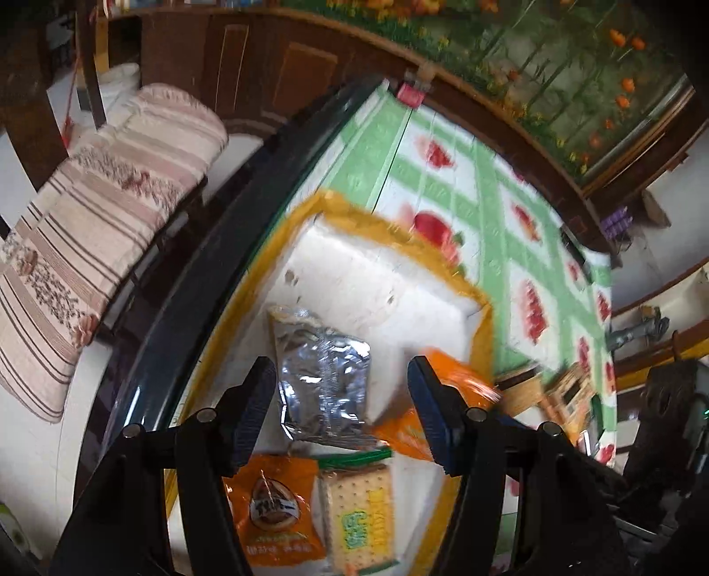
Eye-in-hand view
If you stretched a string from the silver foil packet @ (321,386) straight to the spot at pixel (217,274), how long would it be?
About 105 millimeters

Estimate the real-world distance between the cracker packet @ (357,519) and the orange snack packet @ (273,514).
About 56 millimeters

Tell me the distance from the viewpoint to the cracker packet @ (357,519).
About 132 millimeters

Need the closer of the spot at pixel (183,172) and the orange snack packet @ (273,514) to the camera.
The orange snack packet @ (273,514)

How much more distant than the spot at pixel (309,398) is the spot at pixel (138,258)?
About 219 millimeters

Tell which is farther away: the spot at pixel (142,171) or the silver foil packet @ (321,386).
The spot at pixel (142,171)

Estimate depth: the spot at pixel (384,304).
About 223 millimeters

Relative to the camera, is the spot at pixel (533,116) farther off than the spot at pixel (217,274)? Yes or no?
Yes

